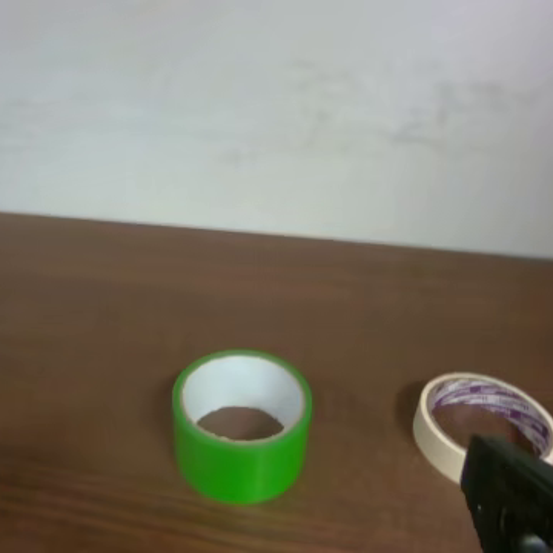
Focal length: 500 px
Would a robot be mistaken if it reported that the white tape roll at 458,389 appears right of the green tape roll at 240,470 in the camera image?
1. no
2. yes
1
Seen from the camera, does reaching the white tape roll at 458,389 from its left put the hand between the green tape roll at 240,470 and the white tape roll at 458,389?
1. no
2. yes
2
